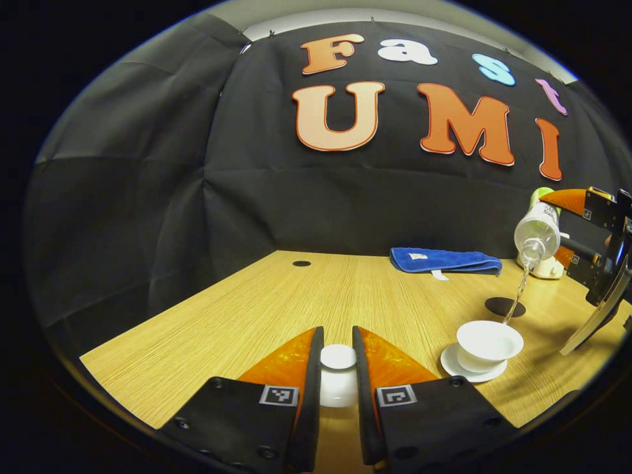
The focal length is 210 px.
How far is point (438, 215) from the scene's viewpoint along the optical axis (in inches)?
23.51

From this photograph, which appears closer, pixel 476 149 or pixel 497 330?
pixel 497 330

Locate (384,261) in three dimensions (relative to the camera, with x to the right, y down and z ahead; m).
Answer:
(0.227, 0.093, 0.666)

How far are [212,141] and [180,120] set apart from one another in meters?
0.167

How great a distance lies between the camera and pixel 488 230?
55.3 cm

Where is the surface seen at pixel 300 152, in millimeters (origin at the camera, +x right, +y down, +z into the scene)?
(-56, -316, 644)

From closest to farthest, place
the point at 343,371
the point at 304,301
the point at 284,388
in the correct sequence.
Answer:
the point at 284,388 → the point at 343,371 → the point at 304,301

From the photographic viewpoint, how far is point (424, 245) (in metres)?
0.642

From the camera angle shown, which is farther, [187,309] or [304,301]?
[304,301]

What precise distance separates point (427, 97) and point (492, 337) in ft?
2.474

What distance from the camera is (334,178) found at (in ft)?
2.137

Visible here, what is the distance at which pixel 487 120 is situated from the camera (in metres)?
0.417

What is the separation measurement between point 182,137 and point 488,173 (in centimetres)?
98.4

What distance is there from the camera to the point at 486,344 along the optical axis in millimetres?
137

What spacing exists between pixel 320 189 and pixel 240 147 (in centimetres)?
32.8

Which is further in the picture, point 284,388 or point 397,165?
point 397,165

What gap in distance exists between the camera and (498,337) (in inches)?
5.45

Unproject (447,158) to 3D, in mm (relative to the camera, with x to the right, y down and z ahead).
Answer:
(410, -289, 528)

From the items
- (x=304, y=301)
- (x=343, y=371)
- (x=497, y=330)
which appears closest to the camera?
(x=343, y=371)

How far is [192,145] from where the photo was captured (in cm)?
53.5

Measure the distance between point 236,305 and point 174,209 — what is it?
40.2 centimetres

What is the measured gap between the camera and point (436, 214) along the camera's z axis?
0.599m

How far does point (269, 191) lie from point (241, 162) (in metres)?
0.156
